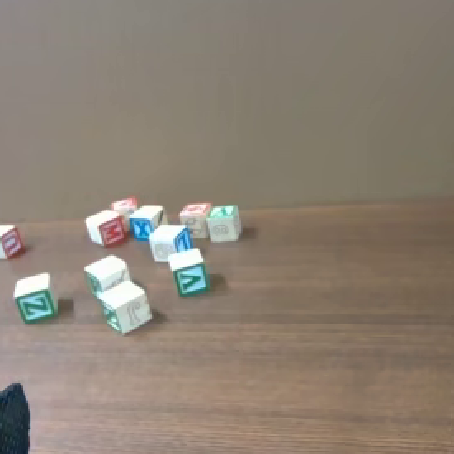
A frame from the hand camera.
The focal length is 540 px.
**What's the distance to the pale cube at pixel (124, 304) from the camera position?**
45.5 centimetres

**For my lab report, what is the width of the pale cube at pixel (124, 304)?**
3.7 centimetres

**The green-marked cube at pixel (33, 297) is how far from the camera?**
48.9 centimetres

